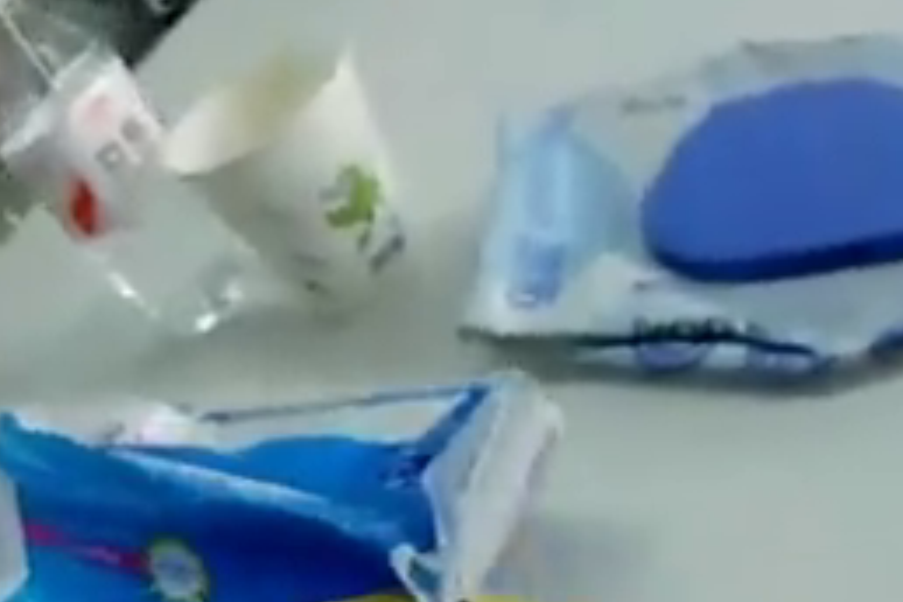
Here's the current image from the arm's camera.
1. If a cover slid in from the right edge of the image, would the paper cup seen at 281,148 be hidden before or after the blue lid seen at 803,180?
after
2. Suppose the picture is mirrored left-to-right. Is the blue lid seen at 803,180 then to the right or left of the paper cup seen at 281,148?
left
